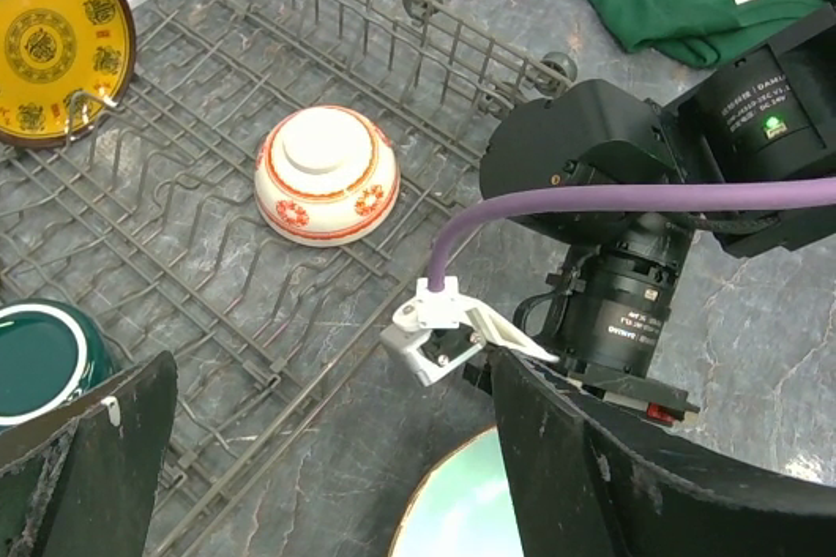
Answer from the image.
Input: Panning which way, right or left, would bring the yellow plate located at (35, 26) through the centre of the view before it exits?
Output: Left
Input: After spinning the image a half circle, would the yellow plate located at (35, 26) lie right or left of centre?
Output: Right
